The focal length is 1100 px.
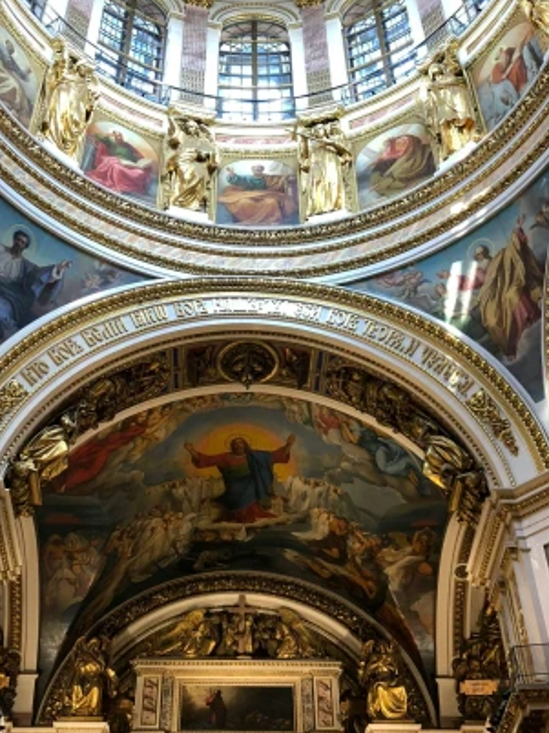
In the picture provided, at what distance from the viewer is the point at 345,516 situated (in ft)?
66.4

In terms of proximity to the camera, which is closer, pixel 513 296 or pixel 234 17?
pixel 513 296

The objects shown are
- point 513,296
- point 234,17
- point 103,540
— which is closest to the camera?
point 513,296

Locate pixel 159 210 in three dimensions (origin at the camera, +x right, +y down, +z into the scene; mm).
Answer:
(-2020, -2744, 19159)

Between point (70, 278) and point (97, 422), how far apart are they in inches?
92.5

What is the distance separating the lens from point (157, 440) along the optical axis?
752 inches

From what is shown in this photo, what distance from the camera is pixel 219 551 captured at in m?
21.8

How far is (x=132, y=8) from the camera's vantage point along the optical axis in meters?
23.1

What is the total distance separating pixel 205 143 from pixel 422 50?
183 inches

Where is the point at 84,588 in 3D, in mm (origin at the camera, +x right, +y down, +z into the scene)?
(-3460, 4024, 20274)

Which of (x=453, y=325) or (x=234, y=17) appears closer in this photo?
(x=453, y=325)

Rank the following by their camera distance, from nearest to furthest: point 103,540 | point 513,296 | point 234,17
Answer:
point 513,296 → point 103,540 → point 234,17

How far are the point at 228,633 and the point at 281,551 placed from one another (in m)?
1.88

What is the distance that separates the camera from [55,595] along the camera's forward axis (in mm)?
20084

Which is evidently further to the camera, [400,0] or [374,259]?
[400,0]

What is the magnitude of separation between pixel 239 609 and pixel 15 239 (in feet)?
29.5

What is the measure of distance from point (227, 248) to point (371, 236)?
8.14 feet

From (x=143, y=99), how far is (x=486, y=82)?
652cm

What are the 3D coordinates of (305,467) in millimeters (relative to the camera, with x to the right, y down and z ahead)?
(552, 1796, 19809)

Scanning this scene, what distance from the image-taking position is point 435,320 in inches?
689

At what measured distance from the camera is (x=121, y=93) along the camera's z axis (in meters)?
20.5

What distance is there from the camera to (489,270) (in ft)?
56.7

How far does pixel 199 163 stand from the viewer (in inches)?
792
